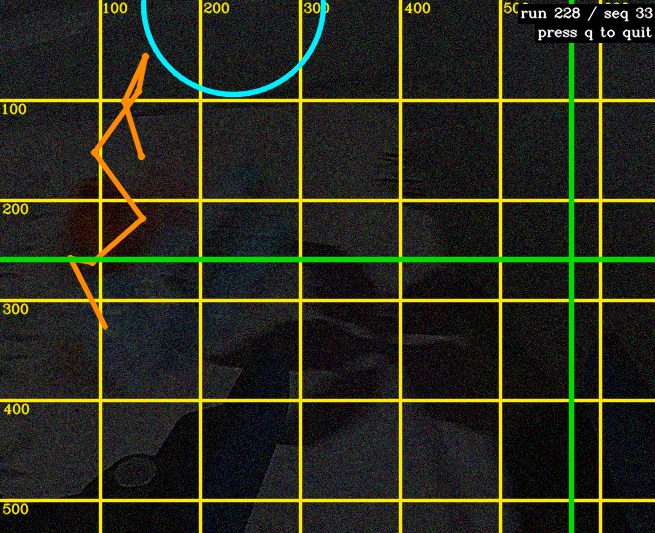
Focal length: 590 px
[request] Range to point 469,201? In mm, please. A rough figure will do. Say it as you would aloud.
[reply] nine hundred seventeen millimetres
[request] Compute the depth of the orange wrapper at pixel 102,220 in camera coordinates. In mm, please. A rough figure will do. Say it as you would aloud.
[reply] two hundred sixty-five millimetres
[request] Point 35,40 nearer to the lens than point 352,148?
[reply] nope
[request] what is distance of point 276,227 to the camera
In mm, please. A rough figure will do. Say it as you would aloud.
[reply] two hundred seventy-four millimetres
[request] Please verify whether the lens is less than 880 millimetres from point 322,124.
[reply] yep
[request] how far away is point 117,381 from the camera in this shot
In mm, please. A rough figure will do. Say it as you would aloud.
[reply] two hundred seventeen millimetres
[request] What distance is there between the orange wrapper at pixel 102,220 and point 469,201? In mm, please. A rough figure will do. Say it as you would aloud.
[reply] seven hundred thirty-eight millimetres
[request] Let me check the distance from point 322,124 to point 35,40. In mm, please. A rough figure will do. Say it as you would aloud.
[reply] four hundred three millimetres
